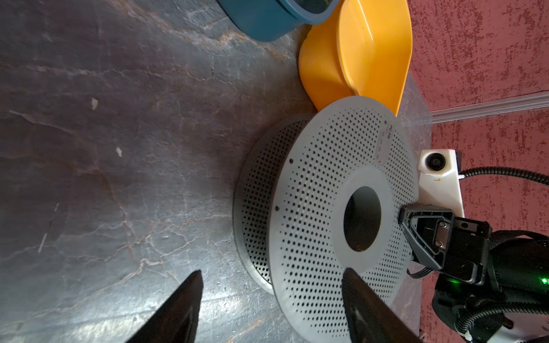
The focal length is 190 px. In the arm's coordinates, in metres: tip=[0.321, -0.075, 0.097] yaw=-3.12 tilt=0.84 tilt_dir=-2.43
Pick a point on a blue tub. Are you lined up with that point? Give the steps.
Blue tub: pixel (266, 19)
Going straight down, the gripper lands at: (201, 238)
Error right in the image ≈ 0.035 m
Error up in the image ≈ 0.166 m
Image right, in the arm's axes = (cos(yaw), sin(yaw)) = (cos(-3.12), sin(-3.12)) = (-1.000, -0.022)
Image up, in the arm's axes = (-sin(yaw), cos(yaw)) = (0.022, -1.000)
Move = error right · image right + error up · image up = 0.035 · (-1.000, -0.022) + 0.166 · (0.022, -1.000) = (-0.031, -0.167) m
New position = tip + move = (0.321, -0.075) + (-0.031, -0.167) = (0.290, -0.242) m
Distance to move = √((-0.031)² + (-0.167)²) = 0.170 m
Lined up (within 0.02 m)? 0.170 ≥ 0.02, so no
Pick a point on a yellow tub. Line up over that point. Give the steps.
Yellow tub: pixel (355, 54)
Going straight down, the gripper lands at: (201, 238)
Error right in the image ≈ 0.256 m
Error up in the image ≈ 0.241 m
Image right, in the arm's axes = (cos(yaw), sin(yaw)) = (cos(-3.12), sin(-3.12)) = (-1.000, -0.022)
Image up, in the arm's axes = (-sin(yaw), cos(yaw)) = (0.022, -1.000)
Move = error right · image right + error up · image up = 0.256 · (-1.000, -0.022) + 0.241 · (0.022, -1.000) = (-0.251, -0.247) m
New position = tip + move = (0.321, -0.075) + (-0.251, -0.247) = (0.070, -0.322) m
Distance to move = √((-0.251)² + (-0.247)²) = 0.352 m
Lined up before the move (within 0.02 m)? 0.352 ≥ 0.02, so no
